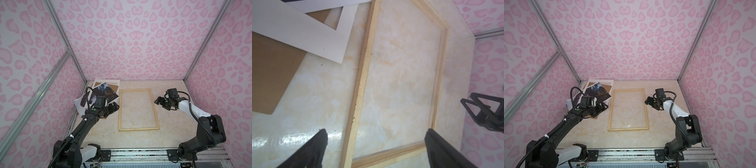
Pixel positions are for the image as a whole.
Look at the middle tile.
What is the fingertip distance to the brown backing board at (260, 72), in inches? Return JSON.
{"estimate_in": 6.6}

